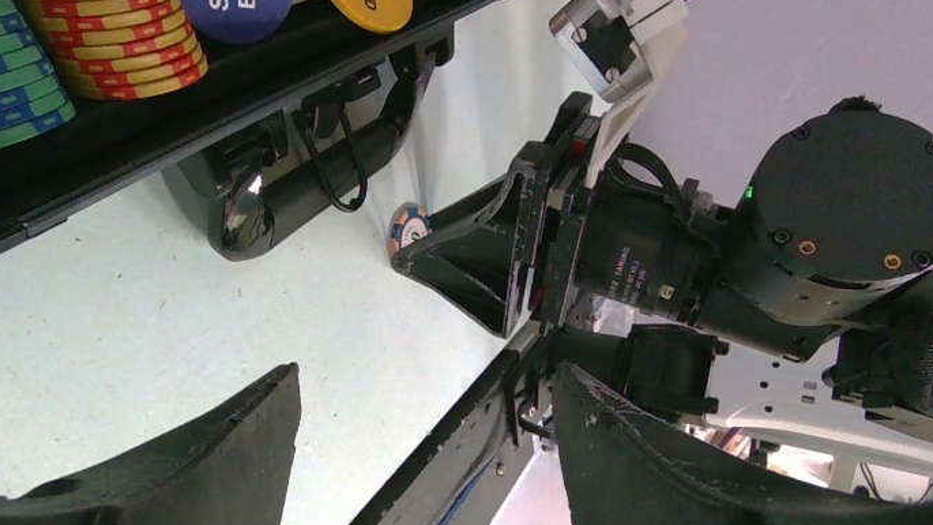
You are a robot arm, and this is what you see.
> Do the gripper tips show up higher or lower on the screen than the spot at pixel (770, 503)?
higher
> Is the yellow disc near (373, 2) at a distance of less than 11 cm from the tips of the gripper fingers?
no
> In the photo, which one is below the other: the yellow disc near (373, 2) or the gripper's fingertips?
the gripper's fingertips
